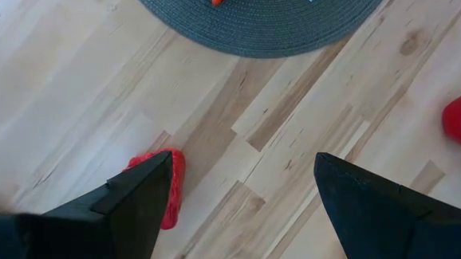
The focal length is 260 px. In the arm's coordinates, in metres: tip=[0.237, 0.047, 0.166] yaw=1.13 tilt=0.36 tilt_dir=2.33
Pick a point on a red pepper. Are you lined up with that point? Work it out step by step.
Red pepper: at (460, 113)
Spot straight below the gripper: (214, 134)
Error right in the image ~ 0.284 m
Error up in the image ~ 0.022 m
Image right, in the arm's axes = (cos(yaw), sin(yaw)) = (cos(1.13), sin(1.13)) = (0.427, 0.904)
Image up, in the arm's axes = (-sin(yaw), cos(yaw)) = (-0.904, 0.427)
Move = error right * image right + error up * image up = 0.284 * (0.427, 0.904) + 0.022 * (-0.904, 0.427) = (0.101, 0.266) m
New position = tip + move = (0.237, 0.047) + (0.101, 0.266) = (0.338, 0.313) m
Distance to move = sqrt(0.101**2 + 0.266**2) = 0.285 m
Lined up (within 0.02 m)? 0.285 >= 0.02, so no
